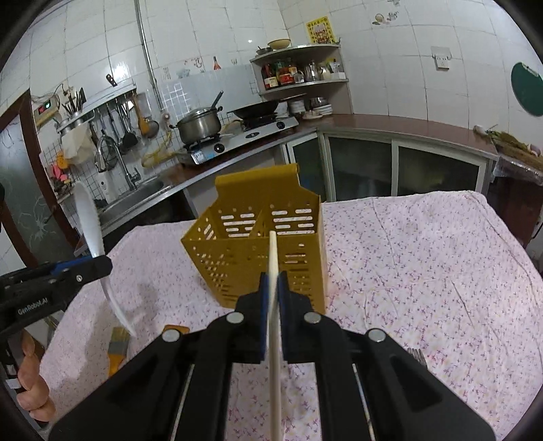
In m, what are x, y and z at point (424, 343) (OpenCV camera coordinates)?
(0.175, 0.139, 0.161)

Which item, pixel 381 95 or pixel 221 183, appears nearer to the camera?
pixel 221 183

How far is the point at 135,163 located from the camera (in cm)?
111.7

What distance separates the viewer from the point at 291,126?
1.207m

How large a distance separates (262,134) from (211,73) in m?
0.762

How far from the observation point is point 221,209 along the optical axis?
27.6cm

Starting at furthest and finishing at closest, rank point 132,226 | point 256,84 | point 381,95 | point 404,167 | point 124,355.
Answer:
point 256,84 > point 381,95 > point 404,167 > point 132,226 > point 124,355

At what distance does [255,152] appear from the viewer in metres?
1.039

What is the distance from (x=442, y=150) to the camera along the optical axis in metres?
0.683

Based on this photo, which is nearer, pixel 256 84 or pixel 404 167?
pixel 404 167

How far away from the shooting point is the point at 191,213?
3.140 feet

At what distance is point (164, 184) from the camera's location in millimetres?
945

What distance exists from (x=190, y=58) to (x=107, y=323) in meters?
1.634

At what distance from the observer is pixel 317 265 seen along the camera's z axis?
0.643 ft

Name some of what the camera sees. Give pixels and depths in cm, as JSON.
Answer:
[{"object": "counter", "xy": [390, 126], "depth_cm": 97.4}]

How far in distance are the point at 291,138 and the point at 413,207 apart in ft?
3.105

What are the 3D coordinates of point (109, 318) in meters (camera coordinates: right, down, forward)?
(-0.323, 0.190, 0.288)

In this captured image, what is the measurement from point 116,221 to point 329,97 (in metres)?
1.853
